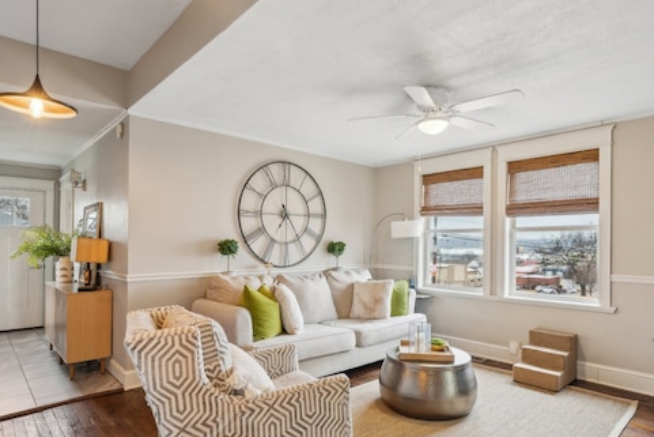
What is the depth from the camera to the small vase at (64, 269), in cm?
446.5
